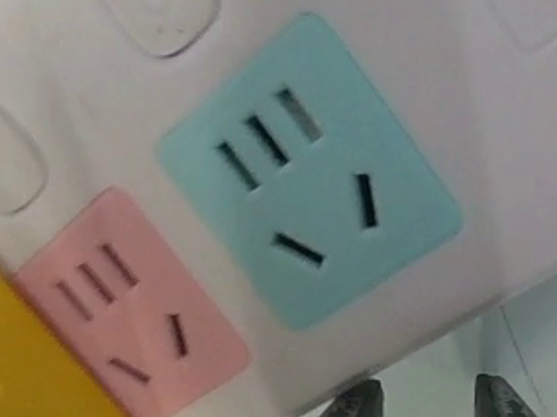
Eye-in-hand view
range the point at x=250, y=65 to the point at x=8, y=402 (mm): 59
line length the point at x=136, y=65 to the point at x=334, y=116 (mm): 28
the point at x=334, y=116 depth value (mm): 109
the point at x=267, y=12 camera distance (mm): 109
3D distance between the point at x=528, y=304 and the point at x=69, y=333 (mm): 74
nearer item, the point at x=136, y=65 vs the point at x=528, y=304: point at x=136, y=65
